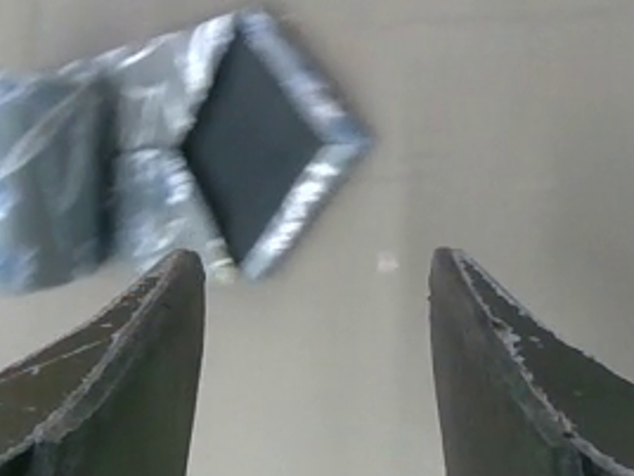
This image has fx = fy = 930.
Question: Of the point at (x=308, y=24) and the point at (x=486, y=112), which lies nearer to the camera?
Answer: the point at (x=486, y=112)

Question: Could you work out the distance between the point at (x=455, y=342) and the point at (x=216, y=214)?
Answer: 6.3 inches

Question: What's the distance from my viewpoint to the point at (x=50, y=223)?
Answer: 11.1 inches

